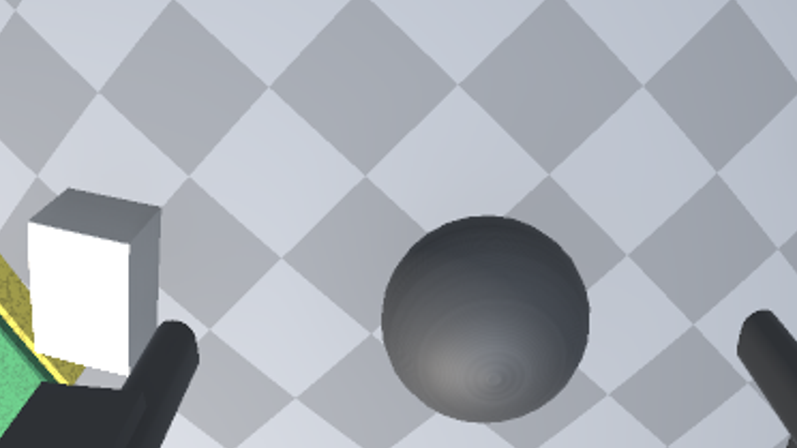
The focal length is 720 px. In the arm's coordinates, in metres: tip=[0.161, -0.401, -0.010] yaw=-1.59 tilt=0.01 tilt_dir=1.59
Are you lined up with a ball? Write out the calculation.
Ball: pixel (485, 320)
Going straight down, the gripper lands at: (454, 179)
Error right in the image ≈ 0.005 m
Error up in the image ≈ -0.016 m
Image right, in the arm's axes = (cos(yaw), sin(yaw)) = (cos(-1.59), sin(-1.59)) = (-0.019, -1.000)
Image up, in the arm's axes = (-sin(yaw), cos(yaw)) = (1.000, -0.019)
Move = error right · image right + error up · image up = 0.005 · (-0.019, -1.000) + (-0.016) · (1.000, -0.019) = (-0.016, -0.005) m
Target = tip + move = (0.161, -0.401) + (-0.016, -0.005) = (0.145, -0.406) m
Distance to move = √((-0.016)² + (-0.005)²) = 0.017 m
Lined up (within 0.02 m)? 0.017 < 0.02, so yes
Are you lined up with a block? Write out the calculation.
Block: pixel (95, 279)
Going straight down, the gripper lands at: (454, 179)
Error right in the image ≈ -0.103 m
Error up in the image ≈ -0.020 m
Image right, in the arm's axes = (cos(yaw), sin(yaw)) = (cos(-1.59), sin(-1.59)) = (-0.019, -1.000)
Image up, in the arm's axes = (-sin(yaw), cos(yaw)) = (1.000, -0.019)
Move = error right · image right + error up · image up = -0.103 · (-0.019, -1.000) + (-0.020) · (1.000, -0.019) = (-0.018, 0.103) m
Target = tip + move = (0.161, -0.401) + (-0.018, 0.103) = (0.143, -0.298) m
Distance to move = √((-0.018)² + 0.103²) = 0.105 m
Lined up (within 0.02 m)? 0.105 ≥ 0.02, so no
